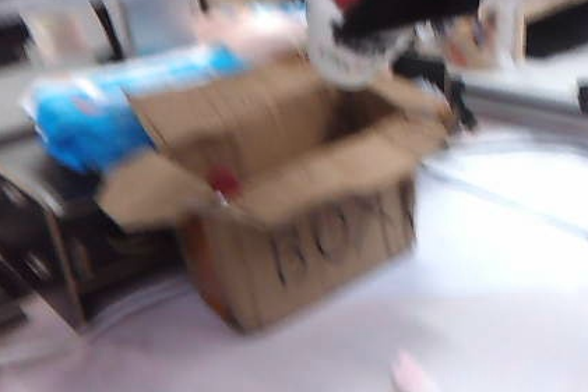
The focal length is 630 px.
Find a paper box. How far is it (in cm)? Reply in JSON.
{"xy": [313, 162], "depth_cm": 45.9}
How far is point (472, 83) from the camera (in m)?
0.908
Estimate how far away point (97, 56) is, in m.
0.698
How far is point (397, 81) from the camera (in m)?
0.594
